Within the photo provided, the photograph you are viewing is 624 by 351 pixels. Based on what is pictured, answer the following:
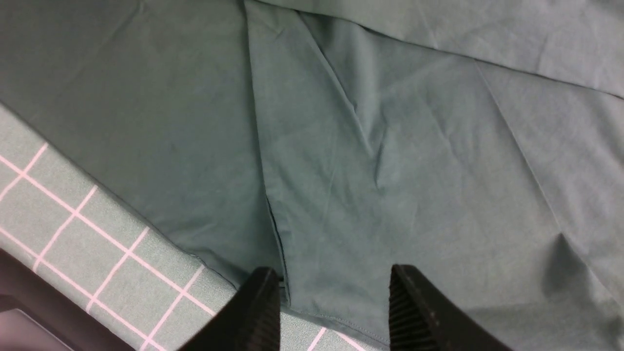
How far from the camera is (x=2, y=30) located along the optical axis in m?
0.327

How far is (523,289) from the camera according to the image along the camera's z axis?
32.2 cm

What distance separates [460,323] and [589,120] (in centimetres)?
30.9

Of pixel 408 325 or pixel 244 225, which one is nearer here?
pixel 408 325

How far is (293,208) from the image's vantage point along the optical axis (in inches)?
12.32

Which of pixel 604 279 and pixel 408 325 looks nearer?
pixel 408 325

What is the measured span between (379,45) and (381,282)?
0.571ft

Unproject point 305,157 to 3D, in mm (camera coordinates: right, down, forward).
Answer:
(-11, -19, 317)

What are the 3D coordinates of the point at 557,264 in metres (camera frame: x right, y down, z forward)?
(0.172, 0.059, 0.323)

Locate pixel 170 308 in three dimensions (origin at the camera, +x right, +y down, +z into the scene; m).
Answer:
(-0.105, 0.087, 0.308)

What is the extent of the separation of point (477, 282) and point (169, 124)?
248 millimetres

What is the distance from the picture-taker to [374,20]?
331 millimetres

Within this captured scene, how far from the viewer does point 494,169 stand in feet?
1.071

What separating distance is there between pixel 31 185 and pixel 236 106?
0.153m

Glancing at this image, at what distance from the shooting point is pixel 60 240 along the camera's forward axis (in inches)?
12.09

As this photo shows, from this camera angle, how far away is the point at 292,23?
0.329 m

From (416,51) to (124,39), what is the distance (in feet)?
0.706

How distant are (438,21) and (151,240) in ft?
0.864

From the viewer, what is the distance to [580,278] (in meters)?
0.322

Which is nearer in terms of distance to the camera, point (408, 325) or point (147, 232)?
point (408, 325)

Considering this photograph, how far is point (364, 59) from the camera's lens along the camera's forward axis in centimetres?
32.9
